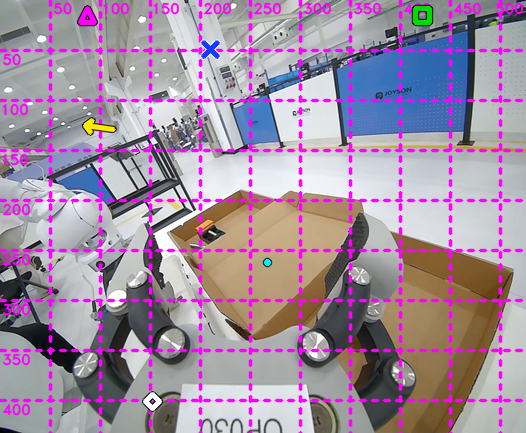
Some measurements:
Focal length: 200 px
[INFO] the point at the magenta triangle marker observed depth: 3.63m
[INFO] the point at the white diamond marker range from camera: 0.05m
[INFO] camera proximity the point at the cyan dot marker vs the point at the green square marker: the point at the cyan dot marker
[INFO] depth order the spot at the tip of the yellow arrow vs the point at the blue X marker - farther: the spot at the tip of the yellow arrow
